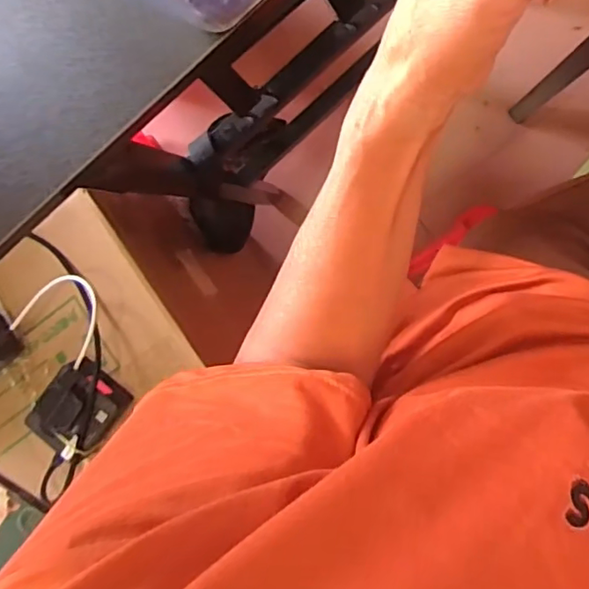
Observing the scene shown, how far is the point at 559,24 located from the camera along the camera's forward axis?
0.85 metres

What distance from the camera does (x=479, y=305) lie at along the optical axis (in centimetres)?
41.6

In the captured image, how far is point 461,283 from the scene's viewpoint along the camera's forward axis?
44.8 cm

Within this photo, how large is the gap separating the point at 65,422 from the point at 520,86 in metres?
0.86

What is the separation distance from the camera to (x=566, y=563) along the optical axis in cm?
21.3

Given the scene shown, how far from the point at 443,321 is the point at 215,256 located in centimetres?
44.5

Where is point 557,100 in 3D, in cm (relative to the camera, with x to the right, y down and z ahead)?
(47.6, -35.0, 93.0)

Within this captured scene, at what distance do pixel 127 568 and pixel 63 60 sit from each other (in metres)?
0.27

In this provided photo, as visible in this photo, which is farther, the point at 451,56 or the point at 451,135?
the point at 451,135

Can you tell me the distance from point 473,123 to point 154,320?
67.3cm

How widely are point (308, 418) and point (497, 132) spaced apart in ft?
2.84

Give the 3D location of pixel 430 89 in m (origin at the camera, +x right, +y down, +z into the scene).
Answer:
(0.054, -0.082, 0.210)

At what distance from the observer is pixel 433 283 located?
1.541ft

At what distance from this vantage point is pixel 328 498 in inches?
7.92

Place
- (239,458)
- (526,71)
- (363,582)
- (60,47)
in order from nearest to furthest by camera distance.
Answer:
(363,582) → (239,458) → (60,47) → (526,71)

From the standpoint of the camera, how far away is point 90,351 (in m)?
0.60

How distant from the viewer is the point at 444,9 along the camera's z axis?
178 mm

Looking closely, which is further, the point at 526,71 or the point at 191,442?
the point at 526,71

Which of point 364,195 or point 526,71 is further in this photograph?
point 526,71

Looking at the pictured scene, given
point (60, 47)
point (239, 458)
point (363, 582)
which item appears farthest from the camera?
point (60, 47)

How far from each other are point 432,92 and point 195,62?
157 mm

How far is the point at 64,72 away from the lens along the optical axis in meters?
0.32

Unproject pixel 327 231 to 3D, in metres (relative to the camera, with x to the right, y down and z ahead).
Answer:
(0.017, -0.033, 0.280)
